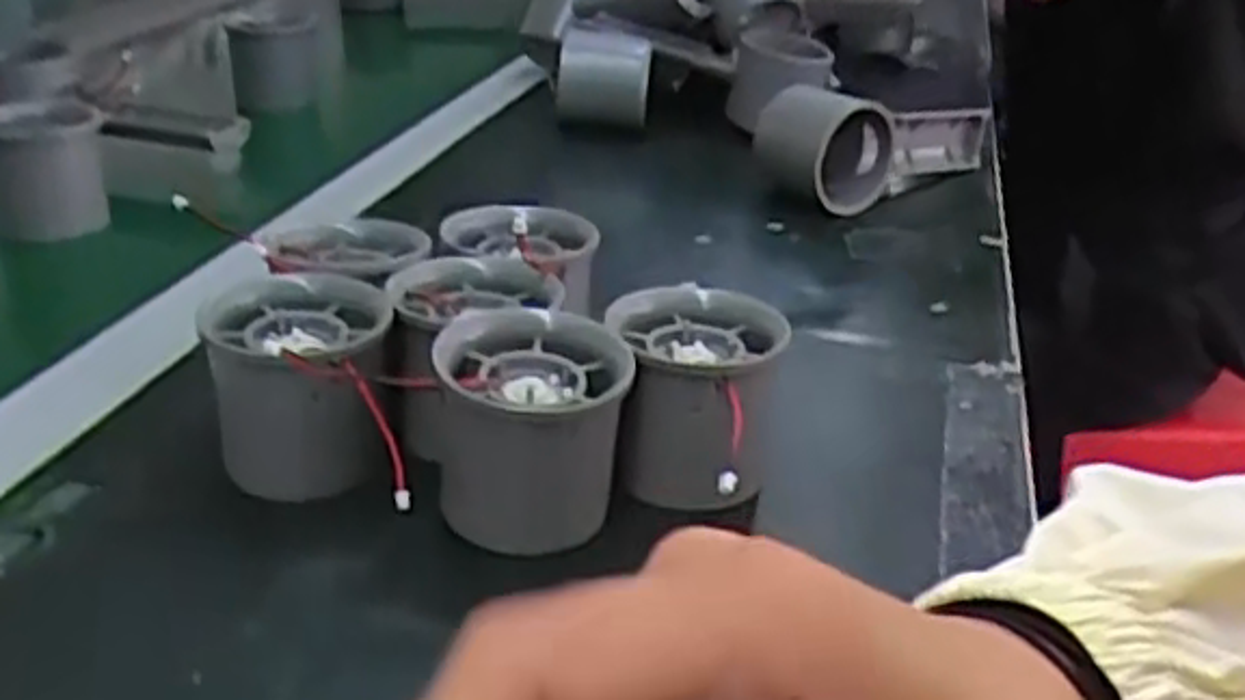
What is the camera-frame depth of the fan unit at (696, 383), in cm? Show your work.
Opposite edges: (693, 283), (693, 511)
Actual size parallel to the image plane ≈ 7.1 cm
Size in the image = 511 − 283 = 228 px
Focal length ≈ 1260 px
Depth = focal length × actual size / size in the image = 1260 × 7.1 / 228 = 39.2 cm
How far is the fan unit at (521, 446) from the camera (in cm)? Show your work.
Opposite edges: (533, 307), (533, 555)
Actual size parallel to the image plane ≈ 7.3 cm
Size in the image = 555 − 307 = 248 px
Depth = focal length × actual size / size in the image = 1260 × 7.3 / 248 = 37.1 cm
